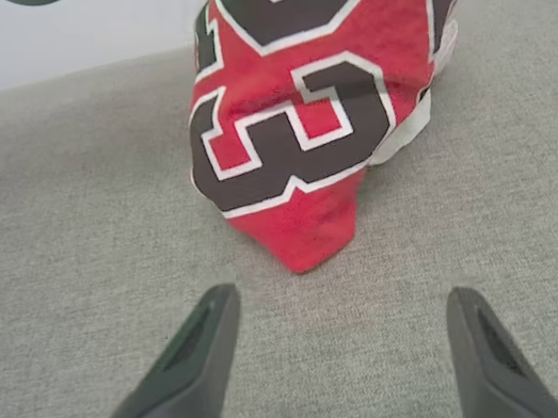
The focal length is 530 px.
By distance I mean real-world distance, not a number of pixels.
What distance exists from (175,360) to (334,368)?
0.309ft

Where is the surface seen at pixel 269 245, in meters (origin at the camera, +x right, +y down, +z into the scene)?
(-0.003, 0.013, 0.192)

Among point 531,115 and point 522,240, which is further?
point 531,115

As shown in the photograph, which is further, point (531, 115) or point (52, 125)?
point (52, 125)

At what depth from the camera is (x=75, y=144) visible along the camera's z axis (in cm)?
30.2

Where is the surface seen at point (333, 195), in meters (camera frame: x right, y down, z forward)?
(0.019, -0.005, 0.183)

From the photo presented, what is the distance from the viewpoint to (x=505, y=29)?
1.004 feet

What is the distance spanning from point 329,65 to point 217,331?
0.339 feet

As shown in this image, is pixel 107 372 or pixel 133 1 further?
pixel 133 1

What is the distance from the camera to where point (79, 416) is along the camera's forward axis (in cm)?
18.1

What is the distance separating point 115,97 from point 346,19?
214 millimetres

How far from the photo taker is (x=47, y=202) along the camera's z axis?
10.56 inches

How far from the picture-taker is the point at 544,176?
210 millimetres

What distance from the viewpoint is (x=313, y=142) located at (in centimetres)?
17.7

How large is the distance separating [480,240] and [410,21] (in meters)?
0.085

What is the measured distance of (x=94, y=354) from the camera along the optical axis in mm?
197

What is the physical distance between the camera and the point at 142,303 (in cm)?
20.8
